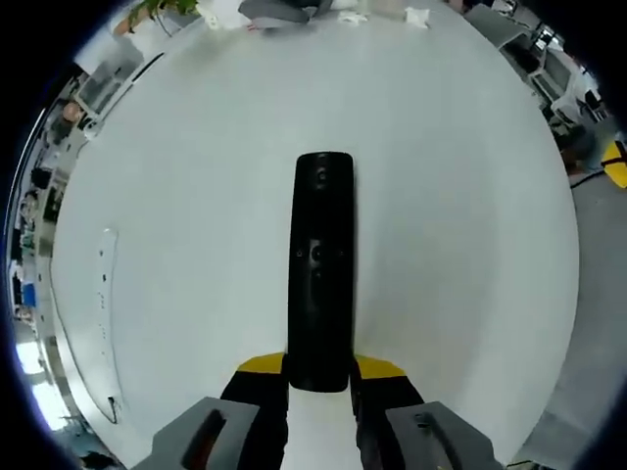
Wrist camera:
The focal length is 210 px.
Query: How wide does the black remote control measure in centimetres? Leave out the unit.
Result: 3.6
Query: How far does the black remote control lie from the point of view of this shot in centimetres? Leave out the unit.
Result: 11.1
